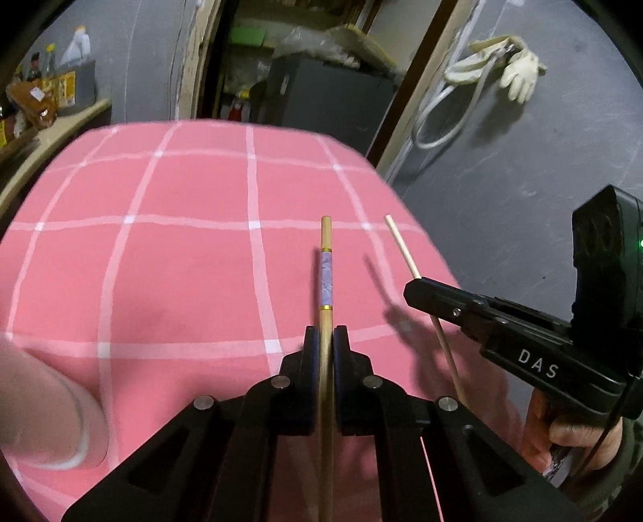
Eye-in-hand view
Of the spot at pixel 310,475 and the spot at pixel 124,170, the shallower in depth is the spot at pixel 310,475.
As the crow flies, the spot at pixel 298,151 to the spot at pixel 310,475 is 328 millimetres.
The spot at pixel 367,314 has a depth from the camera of 179 millimetres.
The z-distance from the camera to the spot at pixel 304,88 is 813 millimetres.
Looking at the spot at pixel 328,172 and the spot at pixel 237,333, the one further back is the spot at pixel 328,172.
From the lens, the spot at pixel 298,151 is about 291 millimetres away.
